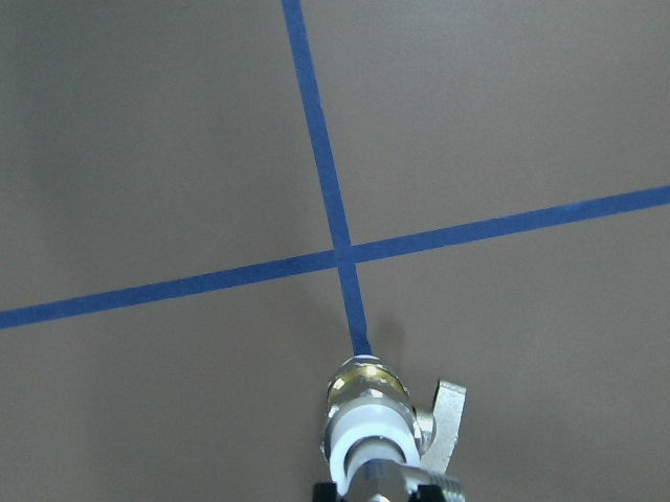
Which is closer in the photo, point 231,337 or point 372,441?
point 372,441

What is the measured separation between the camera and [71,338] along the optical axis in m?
0.276

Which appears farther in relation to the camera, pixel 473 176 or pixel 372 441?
pixel 473 176

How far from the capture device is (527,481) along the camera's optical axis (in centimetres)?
26.5

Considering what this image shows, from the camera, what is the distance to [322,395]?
0.270m

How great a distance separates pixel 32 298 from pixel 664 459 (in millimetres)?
363

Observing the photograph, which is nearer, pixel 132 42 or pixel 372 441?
pixel 372 441

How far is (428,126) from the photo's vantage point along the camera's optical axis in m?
0.262

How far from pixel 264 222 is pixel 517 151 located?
14.3cm

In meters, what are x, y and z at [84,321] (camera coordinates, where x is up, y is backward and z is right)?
(-0.041, -0.276, -0.143)

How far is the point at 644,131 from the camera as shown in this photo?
0.256m

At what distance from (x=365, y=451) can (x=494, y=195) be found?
0.155 m

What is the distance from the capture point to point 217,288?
27.1cm

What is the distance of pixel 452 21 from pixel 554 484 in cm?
25.8

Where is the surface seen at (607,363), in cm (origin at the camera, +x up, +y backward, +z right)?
(-6.2, -26.1, 14.7)

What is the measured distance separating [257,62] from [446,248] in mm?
146

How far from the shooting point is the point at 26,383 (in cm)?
27.9

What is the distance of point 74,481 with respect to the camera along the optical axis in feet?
0.917

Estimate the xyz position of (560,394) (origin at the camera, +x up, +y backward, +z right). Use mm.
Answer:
(-79, -263, 123)

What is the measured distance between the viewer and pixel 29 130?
0.897ft

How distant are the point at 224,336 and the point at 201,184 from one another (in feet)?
0.282
